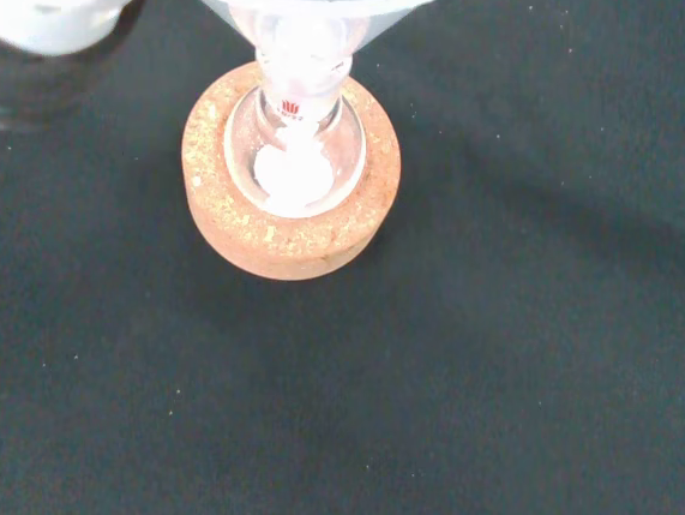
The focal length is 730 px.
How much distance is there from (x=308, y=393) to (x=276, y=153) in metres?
0.09

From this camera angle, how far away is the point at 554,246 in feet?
0.99

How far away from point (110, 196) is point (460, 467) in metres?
0.17

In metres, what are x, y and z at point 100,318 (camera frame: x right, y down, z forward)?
(-0.086, 0.022, 0.264)

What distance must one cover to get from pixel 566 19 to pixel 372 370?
18.9 centimetres

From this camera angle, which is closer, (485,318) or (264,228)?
(264,228)

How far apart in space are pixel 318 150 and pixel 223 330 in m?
0.08

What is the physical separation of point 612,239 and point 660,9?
0.12 metres

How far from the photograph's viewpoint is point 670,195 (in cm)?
32.0

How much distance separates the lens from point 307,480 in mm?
259

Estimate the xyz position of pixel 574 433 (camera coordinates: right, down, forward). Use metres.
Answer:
(0.089, 0.068, 0.280)

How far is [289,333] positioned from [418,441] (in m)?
0.06

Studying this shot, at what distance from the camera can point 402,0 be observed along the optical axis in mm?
136

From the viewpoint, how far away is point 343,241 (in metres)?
0.26

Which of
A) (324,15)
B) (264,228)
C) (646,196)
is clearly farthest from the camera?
(646,196)

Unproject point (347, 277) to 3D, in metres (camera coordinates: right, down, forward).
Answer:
(0.002, 0.008, 0.284)

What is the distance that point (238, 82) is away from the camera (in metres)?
0.27

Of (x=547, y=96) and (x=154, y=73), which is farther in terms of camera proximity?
(x=547, y=96)

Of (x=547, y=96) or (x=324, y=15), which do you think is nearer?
(x=324, y=15)

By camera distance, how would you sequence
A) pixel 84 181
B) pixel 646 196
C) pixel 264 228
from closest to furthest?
1. pixel 264 228
2. pixel 84 181
3. pixel 646 196

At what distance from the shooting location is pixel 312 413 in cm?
26.6

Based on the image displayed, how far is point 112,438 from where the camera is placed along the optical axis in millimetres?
252

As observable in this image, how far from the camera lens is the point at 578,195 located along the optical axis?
1.025 feet
